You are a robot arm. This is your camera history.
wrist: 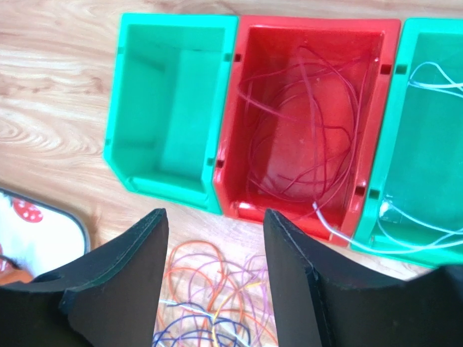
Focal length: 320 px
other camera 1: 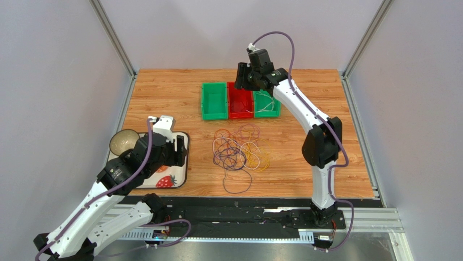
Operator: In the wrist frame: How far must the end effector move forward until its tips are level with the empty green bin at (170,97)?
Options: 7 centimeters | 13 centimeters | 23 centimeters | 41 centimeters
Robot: 23 centimeters
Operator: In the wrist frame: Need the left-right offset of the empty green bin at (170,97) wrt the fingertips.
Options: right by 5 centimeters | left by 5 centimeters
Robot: left by 5 centimeters
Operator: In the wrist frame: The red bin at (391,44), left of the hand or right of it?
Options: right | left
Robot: right
